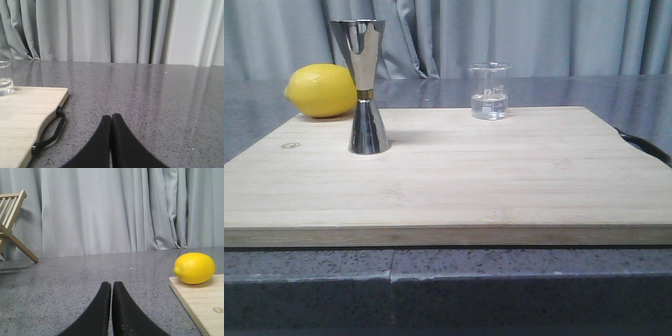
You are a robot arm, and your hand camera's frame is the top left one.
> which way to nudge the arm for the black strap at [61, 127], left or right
The answer is left.
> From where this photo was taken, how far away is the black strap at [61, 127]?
Roughly 274 mm.
